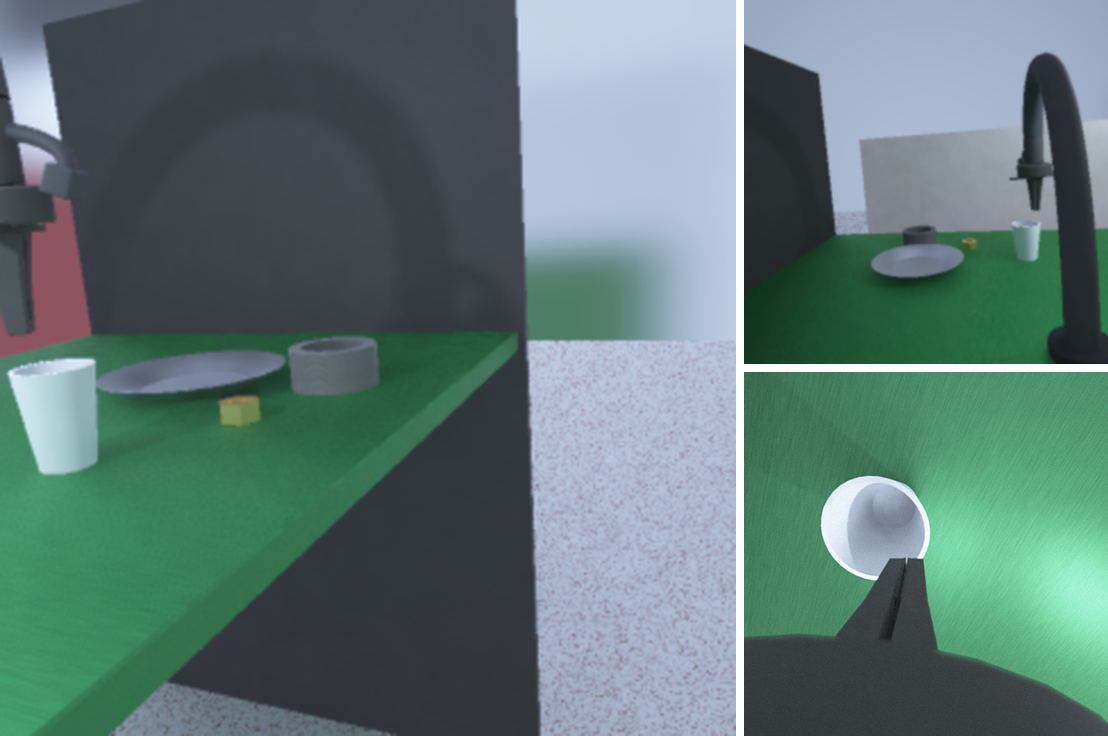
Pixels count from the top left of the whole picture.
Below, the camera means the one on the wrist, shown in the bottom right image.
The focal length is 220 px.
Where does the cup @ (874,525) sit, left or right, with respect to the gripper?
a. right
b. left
b.
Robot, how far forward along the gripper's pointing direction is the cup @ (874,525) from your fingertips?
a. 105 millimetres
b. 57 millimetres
a.
